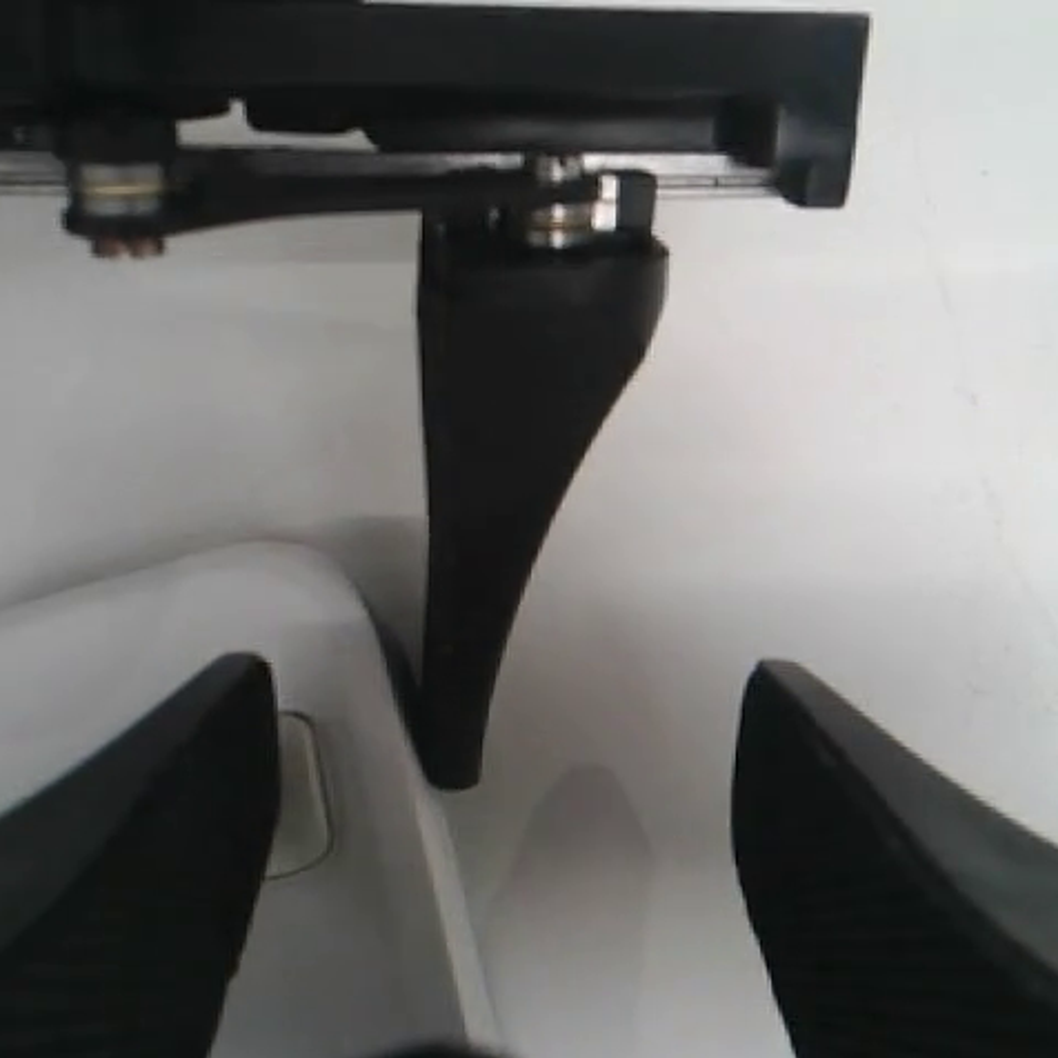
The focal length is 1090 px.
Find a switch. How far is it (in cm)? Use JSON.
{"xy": [303, 790], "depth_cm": 12.5}
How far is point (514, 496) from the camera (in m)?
0.109
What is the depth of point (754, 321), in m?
0.167
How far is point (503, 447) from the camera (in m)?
0.105
